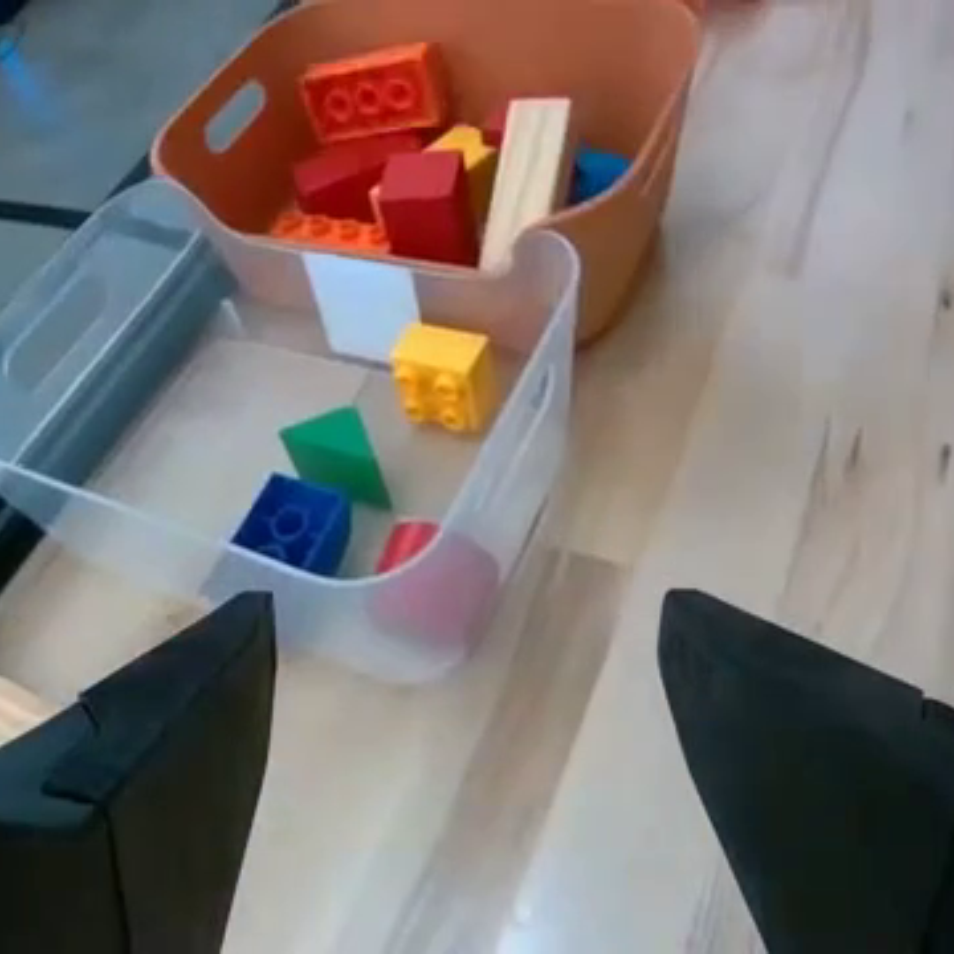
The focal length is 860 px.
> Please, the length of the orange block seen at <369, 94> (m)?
0.067 m
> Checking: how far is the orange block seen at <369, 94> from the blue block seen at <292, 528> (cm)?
21.9 cm
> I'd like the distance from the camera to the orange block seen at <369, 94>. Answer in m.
0.394 m
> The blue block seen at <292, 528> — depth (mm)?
298 mm
